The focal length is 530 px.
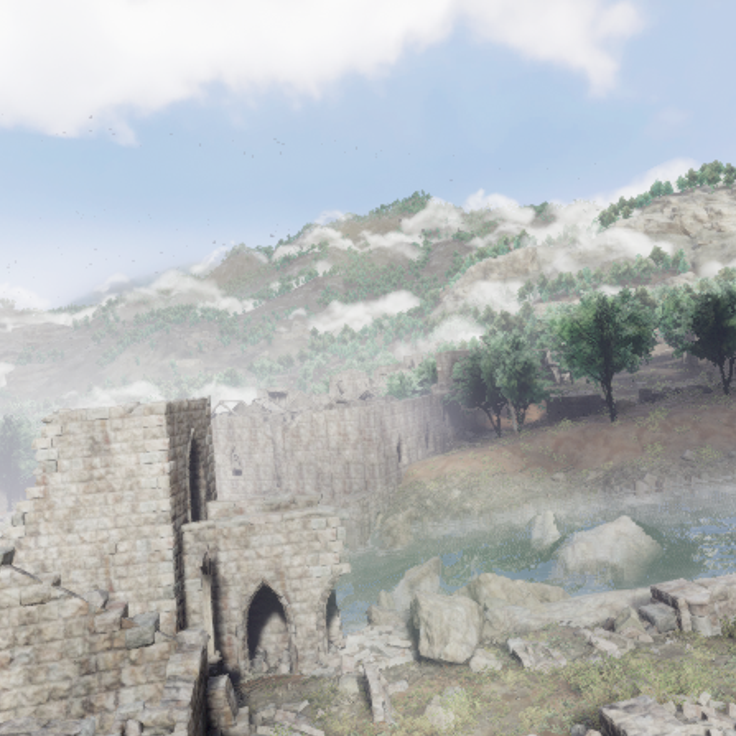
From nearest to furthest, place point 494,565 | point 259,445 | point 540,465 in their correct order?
point 494,565, point 540,465, point 259,445

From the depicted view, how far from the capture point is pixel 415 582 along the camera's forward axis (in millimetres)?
29873

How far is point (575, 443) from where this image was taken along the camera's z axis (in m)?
47.8

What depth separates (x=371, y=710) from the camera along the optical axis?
15.5 meters

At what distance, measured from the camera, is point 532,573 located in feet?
104

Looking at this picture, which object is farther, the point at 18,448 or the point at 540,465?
the point at 18,448

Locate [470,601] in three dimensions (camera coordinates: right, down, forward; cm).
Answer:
(364, 826, 1943)

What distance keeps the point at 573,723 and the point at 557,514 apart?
27.4 meters

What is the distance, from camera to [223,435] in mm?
53870

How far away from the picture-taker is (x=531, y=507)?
41172mm

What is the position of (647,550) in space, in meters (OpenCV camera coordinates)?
(16.00, 10.37, 30.84)

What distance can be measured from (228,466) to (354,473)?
14.5 meters

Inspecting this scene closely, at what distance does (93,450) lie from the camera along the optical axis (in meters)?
18.9

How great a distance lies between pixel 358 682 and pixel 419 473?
1298 inches

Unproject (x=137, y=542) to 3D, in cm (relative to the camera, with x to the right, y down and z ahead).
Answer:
(-795, 598, 1889)

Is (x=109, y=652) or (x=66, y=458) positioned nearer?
(x=109, y=652)

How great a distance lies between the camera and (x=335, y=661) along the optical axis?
19510mm

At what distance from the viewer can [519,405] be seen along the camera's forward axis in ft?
182

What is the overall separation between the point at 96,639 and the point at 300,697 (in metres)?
6.62

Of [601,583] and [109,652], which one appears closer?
[109,652]

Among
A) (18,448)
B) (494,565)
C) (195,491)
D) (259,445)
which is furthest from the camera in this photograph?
(18,448)

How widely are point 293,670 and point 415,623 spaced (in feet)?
16.7

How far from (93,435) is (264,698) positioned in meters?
10.4
